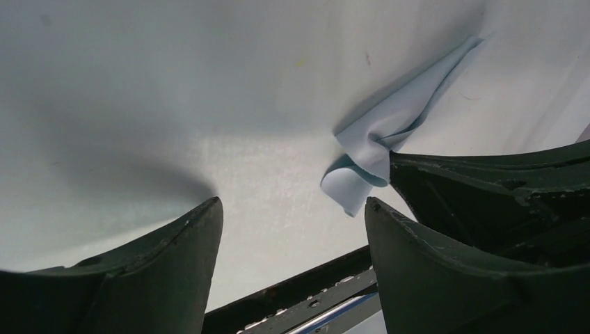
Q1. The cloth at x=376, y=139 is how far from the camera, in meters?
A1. 0.196

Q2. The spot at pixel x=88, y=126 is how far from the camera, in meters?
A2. 0.103

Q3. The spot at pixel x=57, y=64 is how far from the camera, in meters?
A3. 0.089

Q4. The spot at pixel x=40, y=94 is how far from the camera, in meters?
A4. 0.091

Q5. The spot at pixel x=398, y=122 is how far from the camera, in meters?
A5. 0.199

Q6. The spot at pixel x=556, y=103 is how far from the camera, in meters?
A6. 0.370

